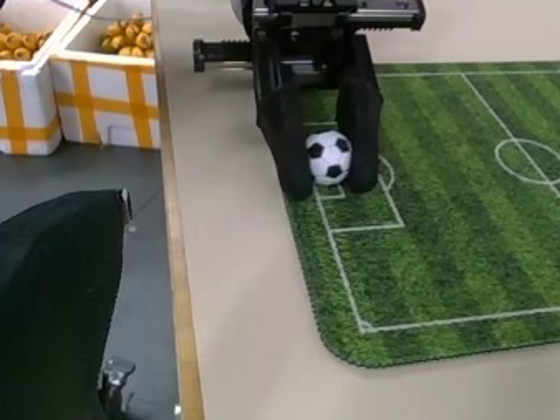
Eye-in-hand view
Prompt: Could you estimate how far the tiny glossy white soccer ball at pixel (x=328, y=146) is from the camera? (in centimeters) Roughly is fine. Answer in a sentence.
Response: Seen from the camera, the tiny glossy white soccer ball at pixel (x=328, y=146) lies at a depth of 26 cm.

